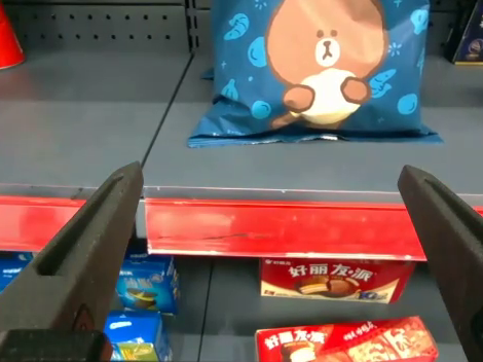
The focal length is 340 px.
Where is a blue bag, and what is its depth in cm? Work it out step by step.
Location: (320, 58)
Opposite edges: (214, 73), (421, 67)
Size in pixels = √((421 - 214)² + (73 - 67)²) = 207 px
Real size ≈ 17.0 cm
Depth = focal length × real size / size in pixels = 340 × 17.0 / 207 = 27.9 cm
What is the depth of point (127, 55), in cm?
45.7
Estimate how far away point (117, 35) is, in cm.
45.9
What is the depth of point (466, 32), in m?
0.43
